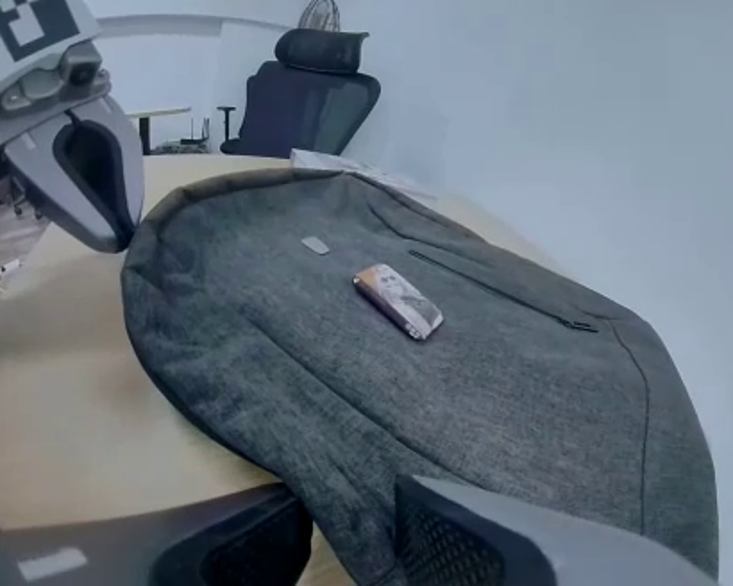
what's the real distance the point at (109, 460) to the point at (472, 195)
1045 millimetres
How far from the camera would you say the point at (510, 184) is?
784 millimetres
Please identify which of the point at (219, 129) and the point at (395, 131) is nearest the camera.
the point at (395, 131)
